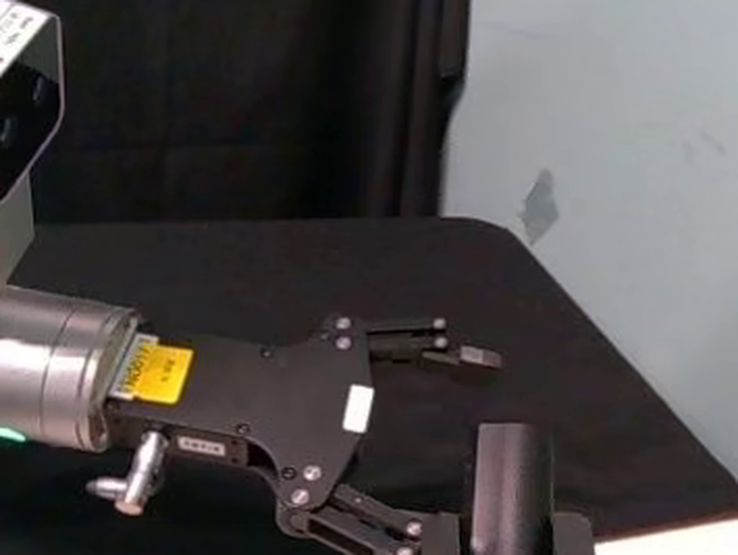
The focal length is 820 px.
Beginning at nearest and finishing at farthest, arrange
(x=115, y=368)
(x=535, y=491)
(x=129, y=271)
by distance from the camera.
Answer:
1. (x=535, y=491)
2. (x=115, y=368)
3. (x=129, y=271)

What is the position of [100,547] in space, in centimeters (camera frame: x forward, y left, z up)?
(41.8, 13.1, -13.3)

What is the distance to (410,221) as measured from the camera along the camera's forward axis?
0.780m

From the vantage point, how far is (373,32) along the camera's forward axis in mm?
848

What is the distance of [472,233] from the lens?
768 mm

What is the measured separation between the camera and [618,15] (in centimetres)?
58.8

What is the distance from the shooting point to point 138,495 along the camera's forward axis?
300 millimetres

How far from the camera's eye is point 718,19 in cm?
48.5

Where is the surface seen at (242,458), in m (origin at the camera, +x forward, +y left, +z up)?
(0.318, 0.047, -0.069)

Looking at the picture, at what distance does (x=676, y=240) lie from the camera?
539 millimetres

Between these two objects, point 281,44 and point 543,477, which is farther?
point 281,44

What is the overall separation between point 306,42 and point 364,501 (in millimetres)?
649

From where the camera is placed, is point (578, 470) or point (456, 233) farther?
point (456, 233)

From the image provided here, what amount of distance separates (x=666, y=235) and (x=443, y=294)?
0.619 ft

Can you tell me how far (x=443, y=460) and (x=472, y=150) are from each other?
0.445 m

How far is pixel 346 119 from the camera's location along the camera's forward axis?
2.984 feet

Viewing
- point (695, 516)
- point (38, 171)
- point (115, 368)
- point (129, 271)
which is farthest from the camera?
point (38, 171)

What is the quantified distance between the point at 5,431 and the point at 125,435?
0.139ft

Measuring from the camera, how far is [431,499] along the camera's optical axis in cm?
45.9

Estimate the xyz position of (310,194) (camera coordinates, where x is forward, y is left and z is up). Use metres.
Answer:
(0.938, 0.063, 0.094)

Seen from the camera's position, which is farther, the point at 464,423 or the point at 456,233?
the point at 456,233

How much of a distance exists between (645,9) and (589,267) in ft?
0.668

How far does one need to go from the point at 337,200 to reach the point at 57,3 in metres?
0.343
